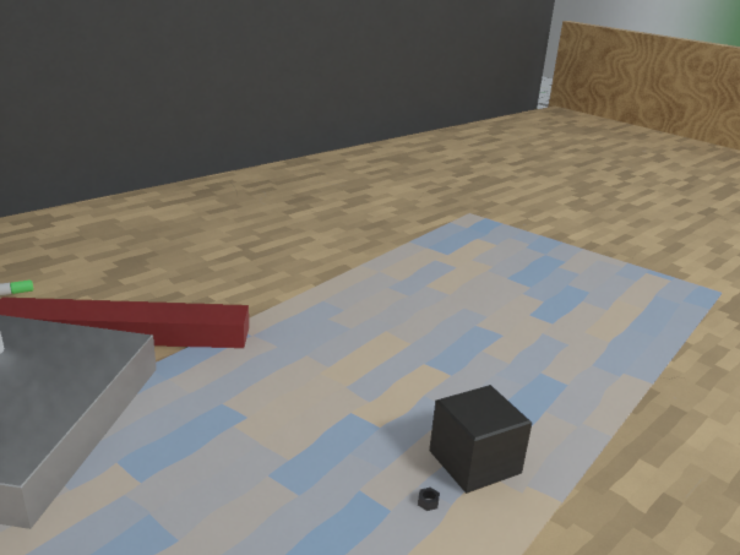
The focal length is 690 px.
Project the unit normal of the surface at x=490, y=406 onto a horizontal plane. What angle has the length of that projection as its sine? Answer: 0 degrees
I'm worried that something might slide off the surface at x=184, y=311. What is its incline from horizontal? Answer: 0 degrees
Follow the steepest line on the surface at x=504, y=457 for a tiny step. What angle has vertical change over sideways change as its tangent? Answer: 90 degrees
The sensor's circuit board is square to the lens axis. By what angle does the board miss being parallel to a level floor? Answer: 64 degrees
